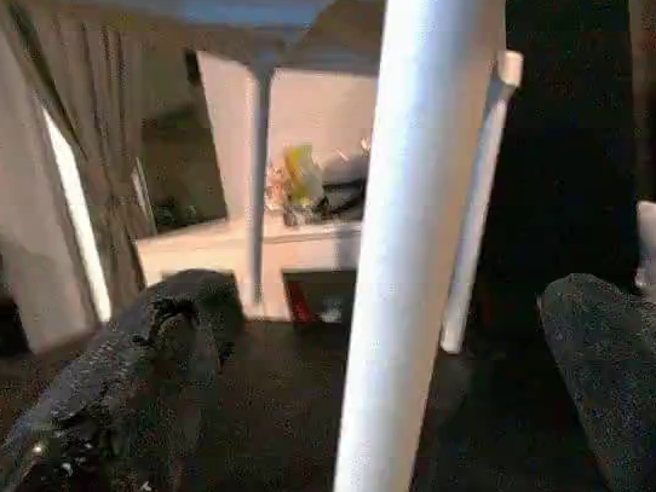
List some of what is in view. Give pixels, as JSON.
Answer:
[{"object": "white cabinet", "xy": [291, 256]}]

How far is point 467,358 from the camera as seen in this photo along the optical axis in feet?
2.077

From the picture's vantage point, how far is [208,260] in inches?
43.33

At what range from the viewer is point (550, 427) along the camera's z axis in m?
0.458

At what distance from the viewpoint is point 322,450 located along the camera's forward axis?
477 mm

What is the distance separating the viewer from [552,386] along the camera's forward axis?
1.739ft

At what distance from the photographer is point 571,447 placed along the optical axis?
1.384ft
